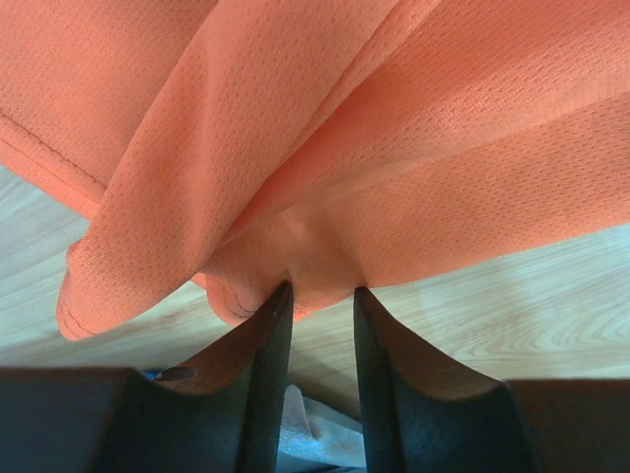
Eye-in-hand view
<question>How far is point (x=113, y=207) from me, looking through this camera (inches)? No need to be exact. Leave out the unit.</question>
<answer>4</answer>
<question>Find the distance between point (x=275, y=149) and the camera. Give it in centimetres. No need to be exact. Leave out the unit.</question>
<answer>9</answer>
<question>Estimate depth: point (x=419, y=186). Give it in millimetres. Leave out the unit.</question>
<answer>105</answer>
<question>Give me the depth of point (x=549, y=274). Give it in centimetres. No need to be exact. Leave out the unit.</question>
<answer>13</answer>
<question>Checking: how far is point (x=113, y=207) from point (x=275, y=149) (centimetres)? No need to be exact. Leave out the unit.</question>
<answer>4</answer>
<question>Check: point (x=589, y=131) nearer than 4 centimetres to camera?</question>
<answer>No</answer>
